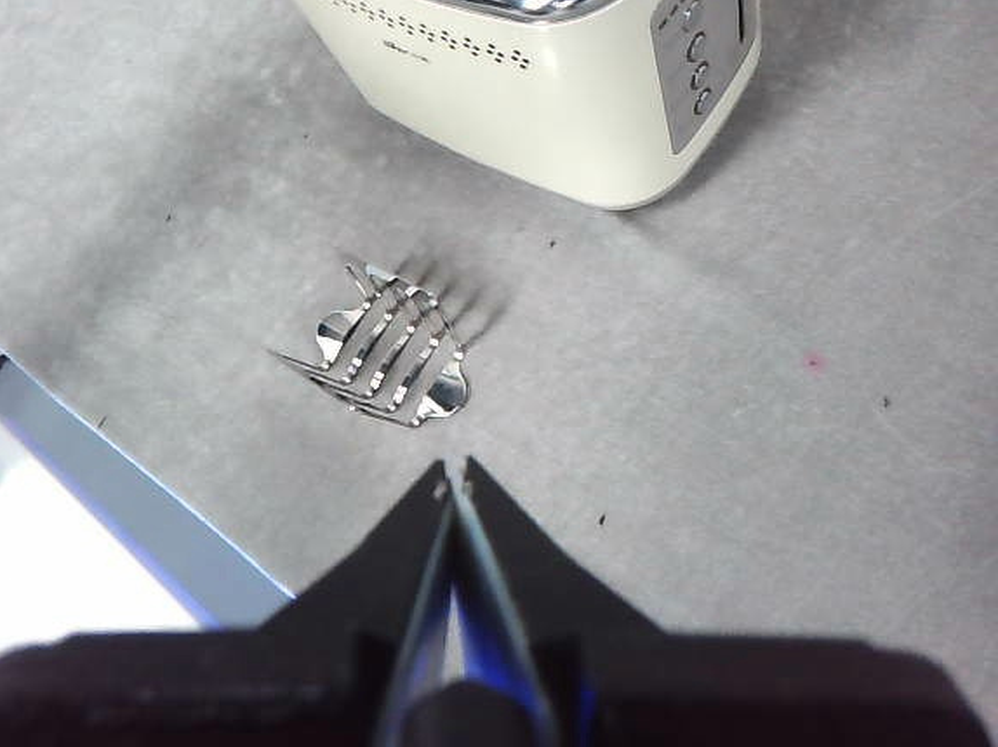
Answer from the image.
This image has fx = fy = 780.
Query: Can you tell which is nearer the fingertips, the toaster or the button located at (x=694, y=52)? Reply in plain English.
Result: The nearer one: the toaster.
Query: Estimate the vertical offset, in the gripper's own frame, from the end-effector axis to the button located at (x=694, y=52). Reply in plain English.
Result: Move 5.9 cm up.
